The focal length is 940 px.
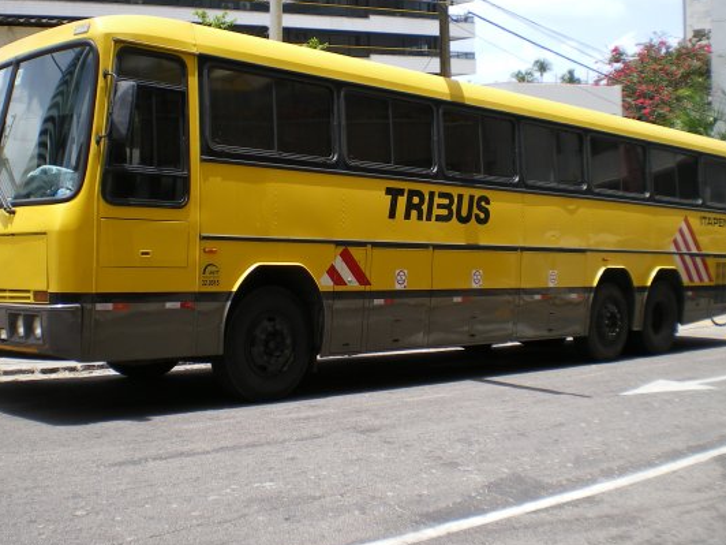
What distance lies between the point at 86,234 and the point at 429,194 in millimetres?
4274

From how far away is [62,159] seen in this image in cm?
773

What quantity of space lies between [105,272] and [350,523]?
3.44m

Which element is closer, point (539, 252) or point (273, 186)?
point (273, 186)

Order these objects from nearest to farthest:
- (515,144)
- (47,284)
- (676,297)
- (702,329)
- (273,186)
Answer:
1. (47,284)
2. (273,186)
3. (515,144)
4. (676,297)
5. (702,329)

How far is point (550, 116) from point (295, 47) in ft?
14.4

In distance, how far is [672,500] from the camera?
603cm

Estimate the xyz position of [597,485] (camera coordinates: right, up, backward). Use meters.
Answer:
(1.55, -1.41, -6.31)

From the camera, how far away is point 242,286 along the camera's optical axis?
8.71m

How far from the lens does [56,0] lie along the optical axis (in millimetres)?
51162

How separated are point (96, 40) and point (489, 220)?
538 centimetres

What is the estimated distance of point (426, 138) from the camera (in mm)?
10649

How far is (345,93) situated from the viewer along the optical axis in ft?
32.0

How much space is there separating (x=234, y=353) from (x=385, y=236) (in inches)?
88.9

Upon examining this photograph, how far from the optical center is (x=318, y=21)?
191 feet

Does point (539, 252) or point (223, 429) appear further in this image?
point (539, 252)

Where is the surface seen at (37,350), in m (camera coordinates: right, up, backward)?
(-2.62, -0.63, -7.52)

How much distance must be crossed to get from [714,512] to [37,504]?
4.02m

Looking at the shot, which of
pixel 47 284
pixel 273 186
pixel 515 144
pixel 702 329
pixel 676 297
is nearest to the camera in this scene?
pixel 47 284

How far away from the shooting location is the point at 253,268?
28.7 ft

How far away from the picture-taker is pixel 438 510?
559cm

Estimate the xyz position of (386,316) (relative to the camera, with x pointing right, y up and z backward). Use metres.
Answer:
(0.25, -0.47, -10.06)

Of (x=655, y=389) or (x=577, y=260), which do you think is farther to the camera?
(x=577, y=260)
